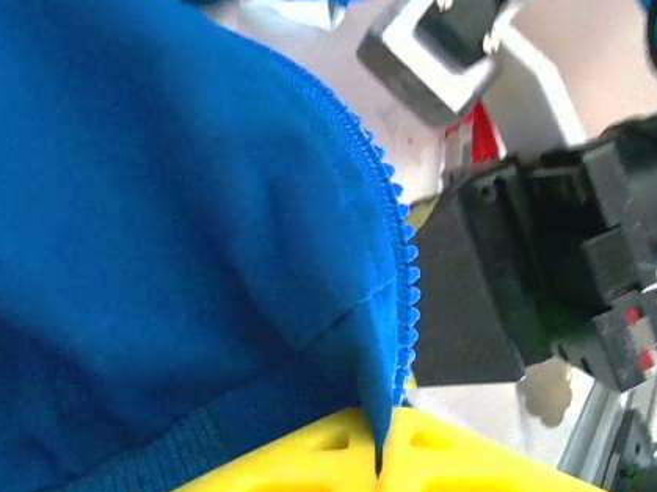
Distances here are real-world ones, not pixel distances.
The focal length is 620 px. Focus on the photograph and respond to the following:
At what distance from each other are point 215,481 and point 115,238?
5.7cm

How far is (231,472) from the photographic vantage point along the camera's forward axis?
0.246 ft

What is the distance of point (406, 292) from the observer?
0.337 ft

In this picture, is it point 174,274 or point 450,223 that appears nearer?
point 174,274

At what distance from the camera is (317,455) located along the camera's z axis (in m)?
0.078

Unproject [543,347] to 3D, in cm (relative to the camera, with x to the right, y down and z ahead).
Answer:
(6.6, 3.1, 18.8)

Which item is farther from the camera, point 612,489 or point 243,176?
point 612,489

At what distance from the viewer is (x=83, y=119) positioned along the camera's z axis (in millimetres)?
117

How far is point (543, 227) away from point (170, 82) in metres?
0.120

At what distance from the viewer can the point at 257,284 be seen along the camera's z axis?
0.339 feet

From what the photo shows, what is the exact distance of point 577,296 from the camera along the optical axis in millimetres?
170

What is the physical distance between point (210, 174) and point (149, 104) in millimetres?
18

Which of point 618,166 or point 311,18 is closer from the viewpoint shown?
point 618,166

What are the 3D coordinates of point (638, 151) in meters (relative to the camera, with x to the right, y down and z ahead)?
(0.100, -0.030, 0.190)

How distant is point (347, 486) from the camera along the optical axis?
71 millimetres

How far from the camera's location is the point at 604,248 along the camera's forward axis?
0.511 ft

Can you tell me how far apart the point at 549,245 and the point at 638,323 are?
3.2 centimetres
